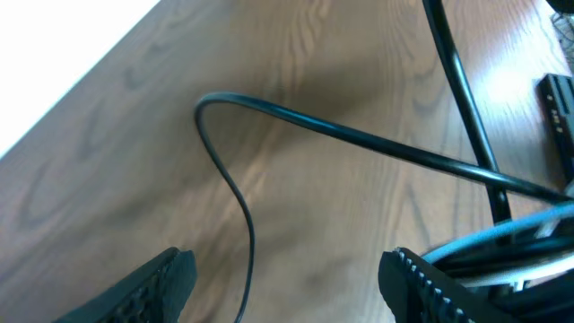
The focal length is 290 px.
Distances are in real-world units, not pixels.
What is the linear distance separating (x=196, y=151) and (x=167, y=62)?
0.683 feet

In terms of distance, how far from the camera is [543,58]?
530 mm

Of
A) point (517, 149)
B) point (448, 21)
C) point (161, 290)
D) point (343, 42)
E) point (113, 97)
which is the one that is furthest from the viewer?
point (448, 21)

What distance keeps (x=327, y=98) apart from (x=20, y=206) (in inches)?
17.14

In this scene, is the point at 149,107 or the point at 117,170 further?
the point at 149,107

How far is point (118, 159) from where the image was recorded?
0.394m

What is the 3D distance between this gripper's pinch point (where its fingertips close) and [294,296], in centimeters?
23.3

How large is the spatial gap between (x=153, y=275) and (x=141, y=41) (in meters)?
0.581

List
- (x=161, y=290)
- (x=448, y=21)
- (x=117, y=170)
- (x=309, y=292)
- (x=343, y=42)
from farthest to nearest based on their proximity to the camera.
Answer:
1. (x=448, y=21)
2. (x=343, y=42)
3. (x=117, y=170)
4. (x=309, y=292)
5. (x=161, y=290)

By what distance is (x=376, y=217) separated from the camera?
353 mm

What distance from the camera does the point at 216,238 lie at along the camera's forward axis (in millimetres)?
335

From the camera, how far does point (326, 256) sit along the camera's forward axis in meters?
0.326

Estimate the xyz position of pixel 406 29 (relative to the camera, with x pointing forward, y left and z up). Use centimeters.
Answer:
(57.3, -23.3, 26.3)

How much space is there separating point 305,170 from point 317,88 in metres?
0.158

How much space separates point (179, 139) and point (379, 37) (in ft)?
1.360

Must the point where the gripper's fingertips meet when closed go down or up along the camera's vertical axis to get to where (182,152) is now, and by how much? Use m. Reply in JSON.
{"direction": "up", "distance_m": 0.046}

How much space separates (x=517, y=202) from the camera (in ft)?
1.202

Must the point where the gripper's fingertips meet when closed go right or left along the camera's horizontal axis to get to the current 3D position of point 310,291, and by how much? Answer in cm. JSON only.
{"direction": "right", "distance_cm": 2.4}

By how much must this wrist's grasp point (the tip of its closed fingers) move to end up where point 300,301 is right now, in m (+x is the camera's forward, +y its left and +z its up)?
(0.205, -0.013, -0.110)

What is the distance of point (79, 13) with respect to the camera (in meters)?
0.448

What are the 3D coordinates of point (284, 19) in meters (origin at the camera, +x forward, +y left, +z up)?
(0.584, 0.009, 0.287)

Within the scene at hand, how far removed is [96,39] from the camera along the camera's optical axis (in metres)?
0.489

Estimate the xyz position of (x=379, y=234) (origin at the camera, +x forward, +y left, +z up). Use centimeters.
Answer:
(34.0, -10.6, -8.5)

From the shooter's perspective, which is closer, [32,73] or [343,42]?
[32,73]

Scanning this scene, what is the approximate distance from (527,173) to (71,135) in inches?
25.20

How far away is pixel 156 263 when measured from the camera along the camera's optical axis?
0.261 feet

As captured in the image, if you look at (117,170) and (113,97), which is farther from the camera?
(113,97)
